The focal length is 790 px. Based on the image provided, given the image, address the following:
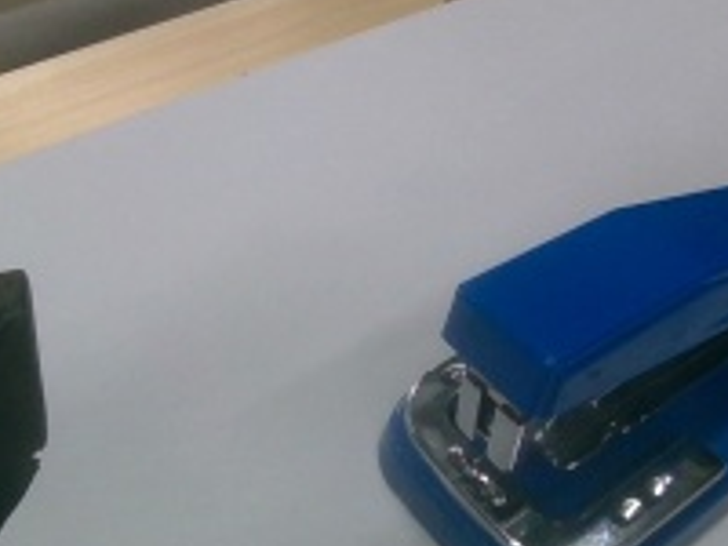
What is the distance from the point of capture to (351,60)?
305 mm

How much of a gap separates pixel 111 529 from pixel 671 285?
0.121m

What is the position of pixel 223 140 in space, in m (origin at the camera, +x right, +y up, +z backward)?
(-0.048, 0.045, -0.266)

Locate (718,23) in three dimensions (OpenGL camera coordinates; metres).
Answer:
(0.144, 0.101, -0.324)

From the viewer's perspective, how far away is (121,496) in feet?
0.560

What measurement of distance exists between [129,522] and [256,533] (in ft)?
0.090

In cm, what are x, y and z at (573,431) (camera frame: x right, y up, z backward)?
(3.9, -3.0, -15.1)

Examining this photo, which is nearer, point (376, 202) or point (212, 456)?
point (212, 456)

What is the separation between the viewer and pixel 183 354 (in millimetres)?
199

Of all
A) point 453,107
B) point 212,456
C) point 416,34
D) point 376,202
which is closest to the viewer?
point 212,456

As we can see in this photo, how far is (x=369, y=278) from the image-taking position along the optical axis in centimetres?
21.9

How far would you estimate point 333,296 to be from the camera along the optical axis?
21.4 cm

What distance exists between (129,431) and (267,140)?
119 mm

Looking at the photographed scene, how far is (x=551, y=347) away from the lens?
126mm

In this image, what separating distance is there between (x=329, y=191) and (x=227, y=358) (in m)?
0.071

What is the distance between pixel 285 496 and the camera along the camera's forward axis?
0.171 m

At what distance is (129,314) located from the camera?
209 mm

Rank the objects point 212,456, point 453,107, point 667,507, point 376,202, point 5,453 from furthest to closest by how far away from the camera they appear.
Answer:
point 453,107
point 376,202
point 212,456
point 667,507
point 5,453

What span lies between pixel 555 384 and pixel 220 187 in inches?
5.93

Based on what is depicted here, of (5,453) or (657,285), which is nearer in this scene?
(5,453)

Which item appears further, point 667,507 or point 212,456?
point 212,456

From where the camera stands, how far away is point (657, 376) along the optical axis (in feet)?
0.540

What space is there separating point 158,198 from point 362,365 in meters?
0.092
